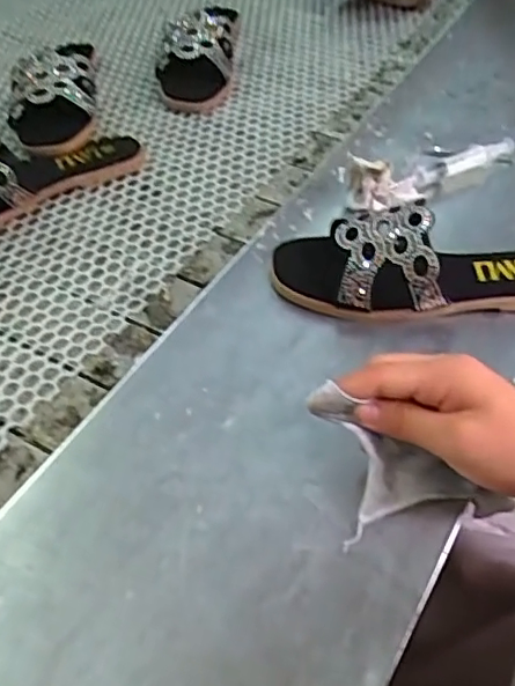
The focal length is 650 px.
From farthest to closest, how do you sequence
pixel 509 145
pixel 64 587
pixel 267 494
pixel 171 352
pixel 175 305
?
1. pixel 509 145
2. pixel 175 305
3. pixel 171 352
4. pixel 267 494
5. pixel 64 587

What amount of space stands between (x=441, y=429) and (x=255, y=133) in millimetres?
467

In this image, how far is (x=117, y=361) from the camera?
0.51 m

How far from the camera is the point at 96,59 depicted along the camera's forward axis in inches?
33.14

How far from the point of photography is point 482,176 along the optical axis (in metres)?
0.62

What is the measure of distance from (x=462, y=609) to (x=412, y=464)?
128 millimetres

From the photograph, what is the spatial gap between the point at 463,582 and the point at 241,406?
20.4cm

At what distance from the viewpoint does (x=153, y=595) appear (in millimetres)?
363

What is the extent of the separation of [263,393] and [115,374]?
12.2 cm

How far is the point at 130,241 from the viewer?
1.978 ft

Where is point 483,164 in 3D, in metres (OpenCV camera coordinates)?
(0.213, -0.167, 0.622)

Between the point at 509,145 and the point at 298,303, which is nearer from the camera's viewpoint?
the point at 298,303

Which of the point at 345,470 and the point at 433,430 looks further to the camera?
the point at 345,470

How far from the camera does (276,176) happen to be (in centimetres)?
67.1

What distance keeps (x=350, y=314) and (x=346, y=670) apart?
254mm

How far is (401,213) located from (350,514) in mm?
230

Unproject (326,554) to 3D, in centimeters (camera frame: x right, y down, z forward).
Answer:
(4.1, 12.5, 37.8)

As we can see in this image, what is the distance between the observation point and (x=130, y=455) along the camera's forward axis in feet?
1.37

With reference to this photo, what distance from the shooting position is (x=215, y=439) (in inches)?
17.07

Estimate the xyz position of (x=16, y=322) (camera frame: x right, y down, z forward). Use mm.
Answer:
(-197, -16, 539)

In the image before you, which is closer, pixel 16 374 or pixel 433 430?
pixel 433 430

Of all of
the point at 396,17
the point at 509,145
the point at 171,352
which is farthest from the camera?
the point at 396,17

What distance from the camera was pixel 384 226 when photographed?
0.49 meters
